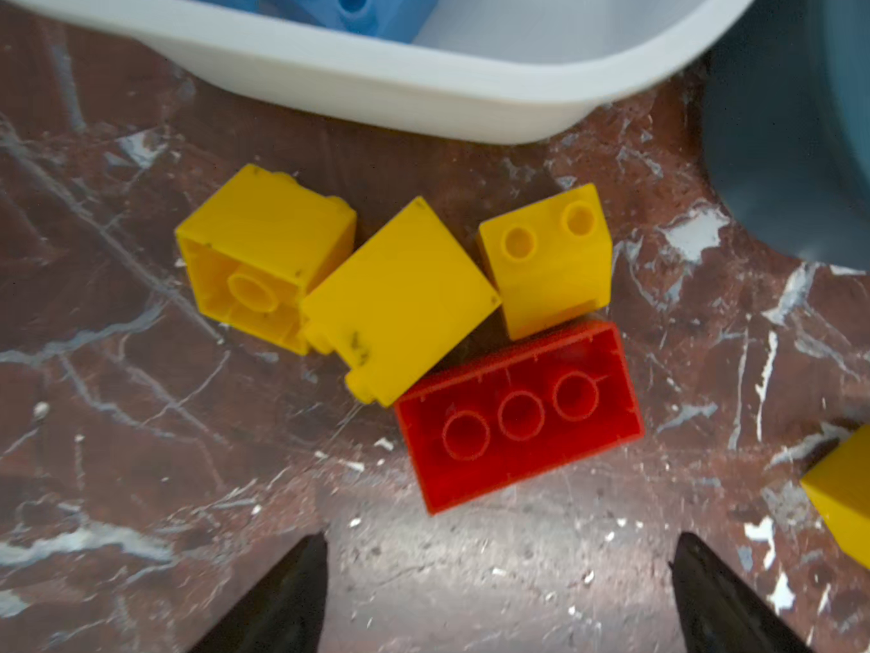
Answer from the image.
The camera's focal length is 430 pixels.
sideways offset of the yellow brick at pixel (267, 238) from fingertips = left by 2.2 in
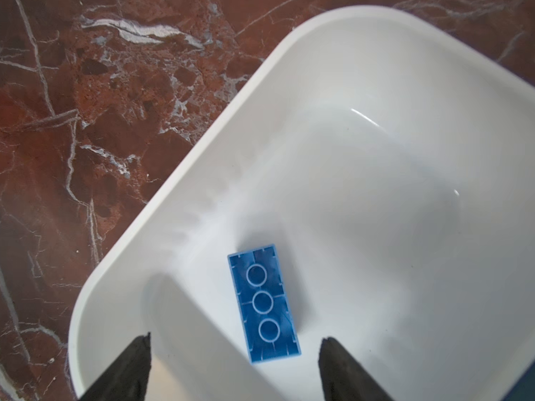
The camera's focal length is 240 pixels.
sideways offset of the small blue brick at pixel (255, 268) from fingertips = right by 0.6 in
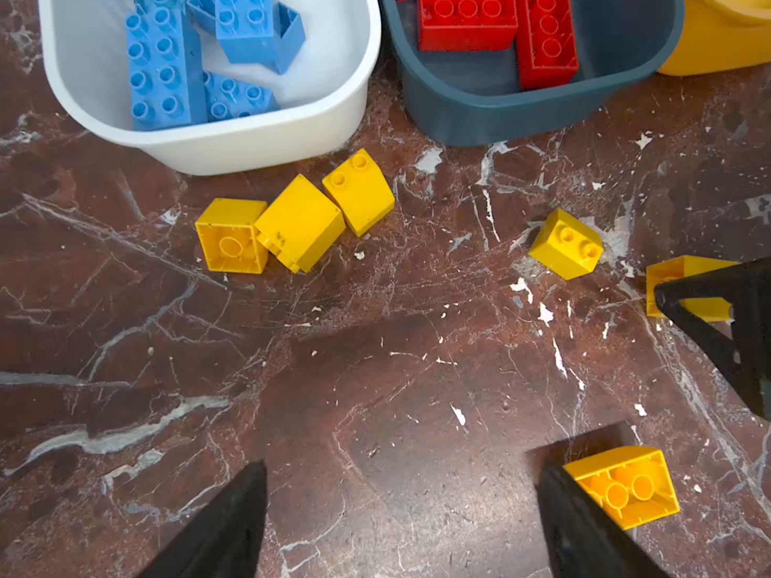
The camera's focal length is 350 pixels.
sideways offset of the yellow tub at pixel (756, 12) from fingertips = right by 7.8 in
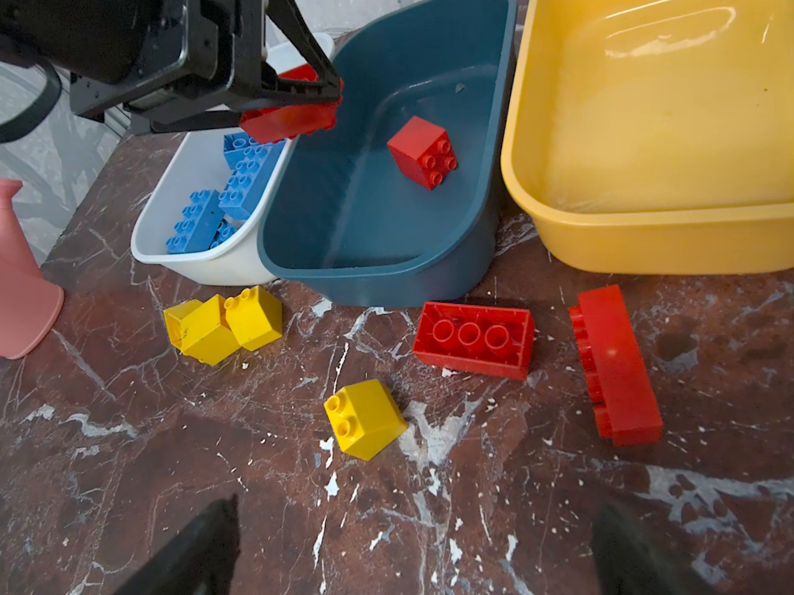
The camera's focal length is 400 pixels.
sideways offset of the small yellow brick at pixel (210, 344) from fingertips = left by 6.3 in
